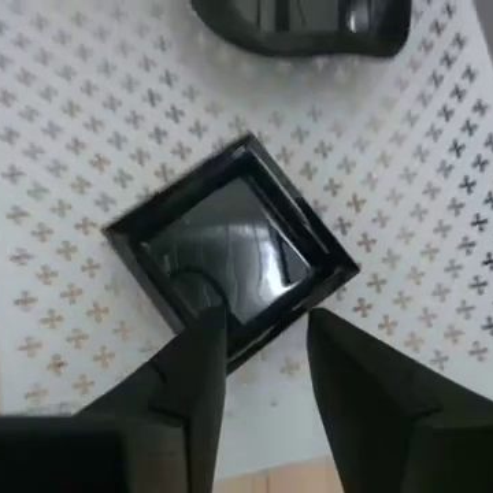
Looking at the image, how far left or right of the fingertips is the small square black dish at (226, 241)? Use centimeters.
left: 1.0 cm
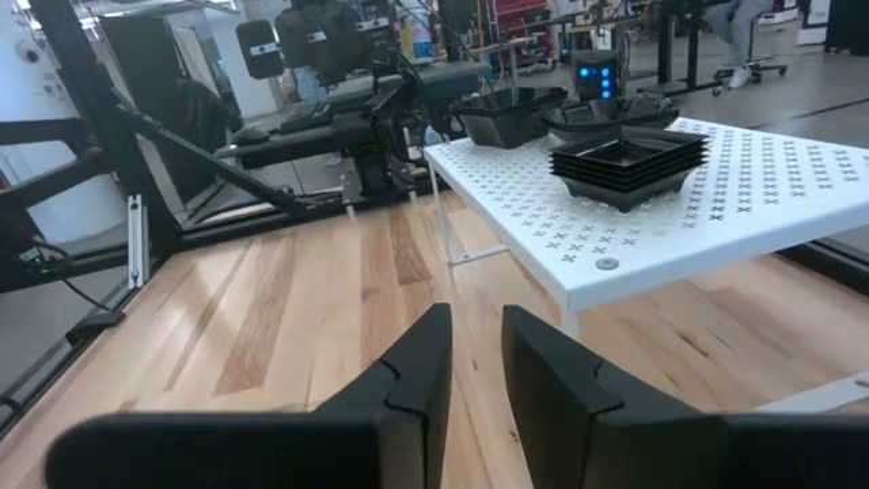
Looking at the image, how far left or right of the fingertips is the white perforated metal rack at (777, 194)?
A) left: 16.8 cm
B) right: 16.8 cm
B) right: 16.8 cm
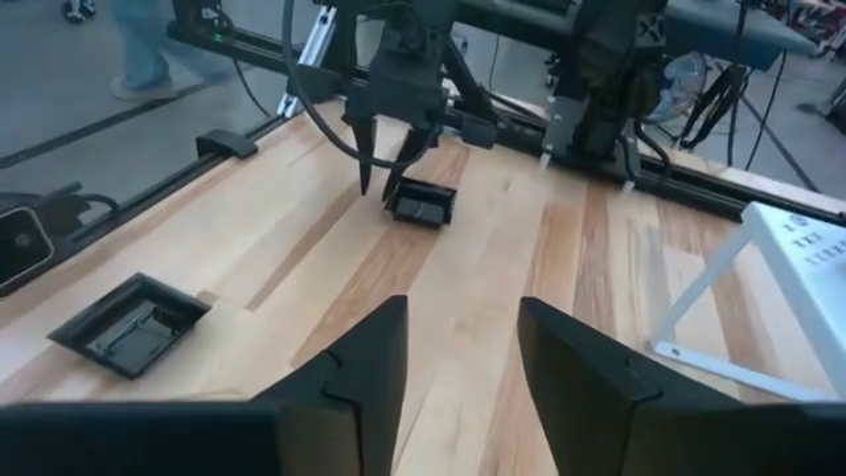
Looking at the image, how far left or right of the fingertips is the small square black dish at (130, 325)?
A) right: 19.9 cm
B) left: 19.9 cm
B) left: 19.9 cm
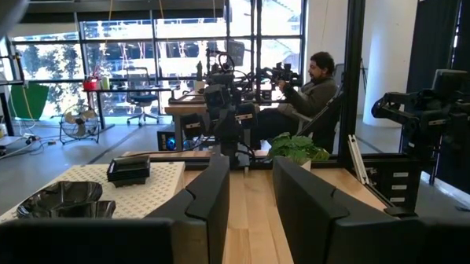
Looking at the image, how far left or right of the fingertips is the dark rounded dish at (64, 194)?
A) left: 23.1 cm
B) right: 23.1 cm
A) left: 23.1 cm
